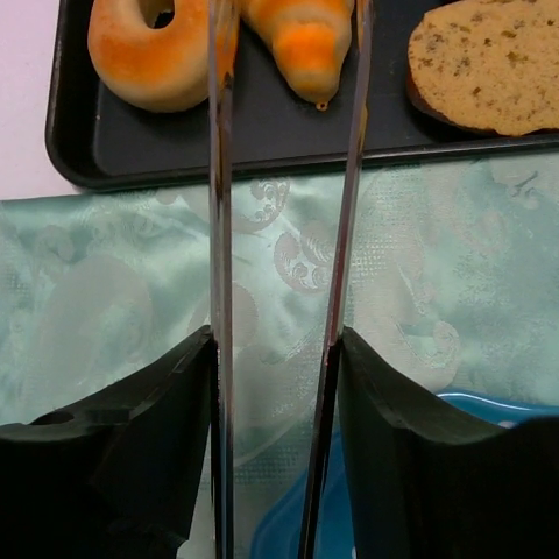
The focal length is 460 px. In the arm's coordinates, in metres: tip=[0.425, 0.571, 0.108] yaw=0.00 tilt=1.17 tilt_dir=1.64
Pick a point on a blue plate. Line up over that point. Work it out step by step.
Blue plate: pixel (276, 536)
Where the gripper would land: (305, 361)
Error right in the image ≈ -0.010 m
Error up in the image ≈ -0.073 m
Image right, in the arm's axes = (cos(yaw), sin(yaw)) = (cos(0.00), sin(0.00)) = (1.000, 0.000)
Image up, in the arm's axes = (-sin(yaw), cos(yaw)) = (0.000, 1.000)
Move = error right × image right + error up × image up = -0.010 × (1.000, 0.000) + (-0.073) × (0.000, 1.000) = (-0.010, -0.073) m
New position = tip + move = (0.425, 0.571) + (-0.010, -0.073) = (0.415, 0.498) m
Length of the move = √((-0.010)² + (-0.073)²) = 0.074 m
Lined up before the move (within 0.02 m)? 0.074 ≥ 0.02, so no
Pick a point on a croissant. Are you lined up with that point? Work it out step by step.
Croissant: pixel (308, 34)
Where the gripper would land: (305, 361)
Error right in the image ≈ 0.005 m
Error up in the image ≈ 0.159 m
Image right, in the arm's axes = (cos(yaw), sin(yaw)) = (cos(0.00), sin(0.00)) = (1.000, 0.000)
Image up, in the arm's axes = (-sin(yaw), cos(yaw)) = (0.000, 1.000)
Move = error right × image right + error up × image up = 0.005 × (1.000, 0.000) + 0.159 × (0.000, 1.000) = (0.005, 0.159) m
New position = tip + move = (0.425, 0.571) + (0.005, 0.159) = (0.430, 0.730) m
Length of the move = √(0.005² + 0.159²) = 0.159 m
Lined up (within 0.02 m)? 0.159 ≥ 0.02, so no
